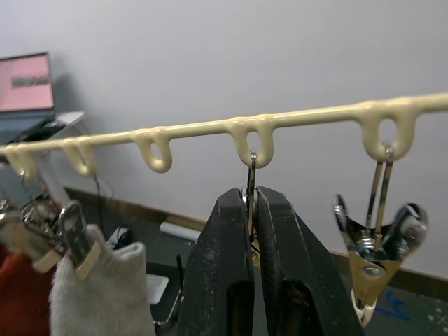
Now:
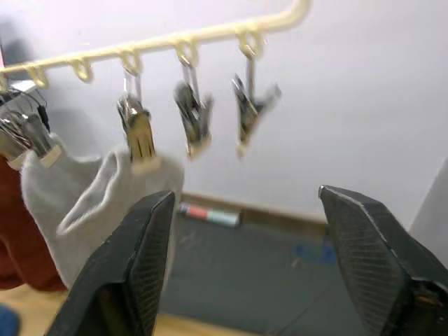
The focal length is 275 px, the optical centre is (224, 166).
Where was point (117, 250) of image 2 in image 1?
on the gripper
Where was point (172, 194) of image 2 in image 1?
on the gripper
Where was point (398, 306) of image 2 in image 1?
on the gripper
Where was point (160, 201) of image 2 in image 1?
on the gripper
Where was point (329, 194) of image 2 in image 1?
on the gripper
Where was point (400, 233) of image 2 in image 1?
on the gripper
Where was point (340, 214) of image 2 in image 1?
on the gripper
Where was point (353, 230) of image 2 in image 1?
on the gripper
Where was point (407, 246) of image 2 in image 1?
on the gripper
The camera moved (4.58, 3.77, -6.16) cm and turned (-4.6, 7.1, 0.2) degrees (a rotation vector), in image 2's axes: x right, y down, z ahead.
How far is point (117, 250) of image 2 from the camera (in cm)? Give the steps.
Same point in image 1: it moves with the camera, so can't triangulate
Depth by eye ≈ 6.7 cm
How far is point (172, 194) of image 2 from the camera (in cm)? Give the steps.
Same point in image 1: it moves with the camera, so can't triangulate
Depth by eye ≈ 10.1 cm
